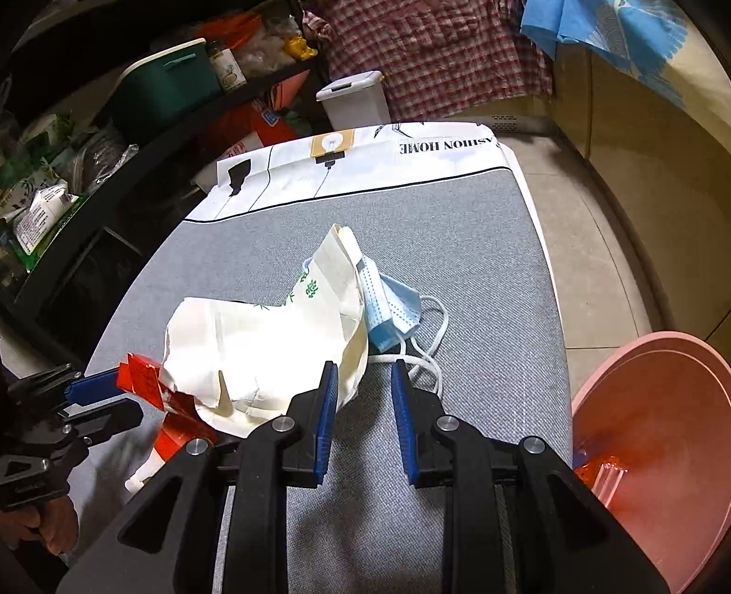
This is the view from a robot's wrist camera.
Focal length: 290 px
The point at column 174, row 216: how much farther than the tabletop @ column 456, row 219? about 33.5 cm
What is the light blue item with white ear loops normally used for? Covering the nose and mouth
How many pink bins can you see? One
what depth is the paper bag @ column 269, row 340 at about 16.4 cm
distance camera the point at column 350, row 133 about 33.5 cm
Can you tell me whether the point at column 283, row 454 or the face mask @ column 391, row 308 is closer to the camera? the point at column 283, row 454
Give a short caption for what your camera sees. Gripper over litter on a grey-covered table
